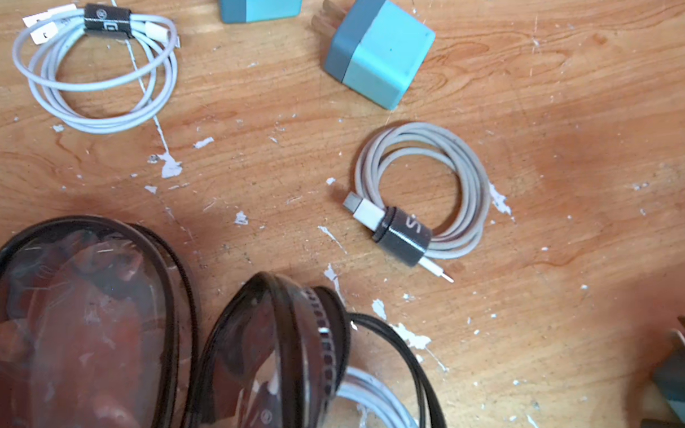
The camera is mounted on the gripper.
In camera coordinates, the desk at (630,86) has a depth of 26.5 centimeters.
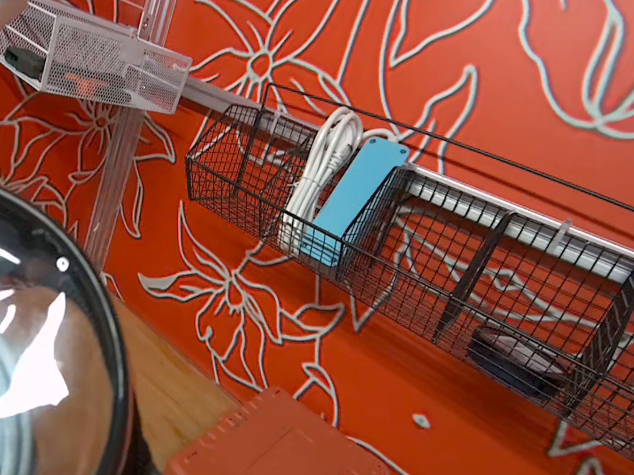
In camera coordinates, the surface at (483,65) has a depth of 62.9 centimeters.
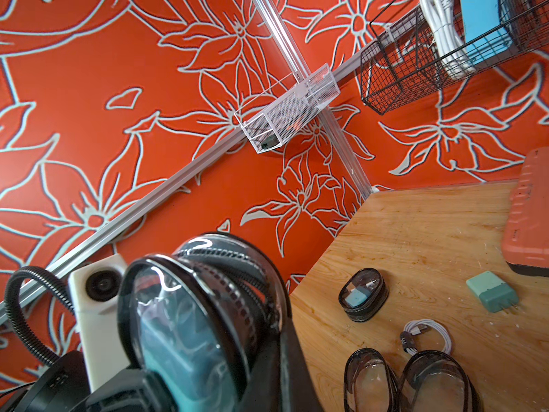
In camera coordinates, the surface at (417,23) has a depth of 44.3 centimeters.
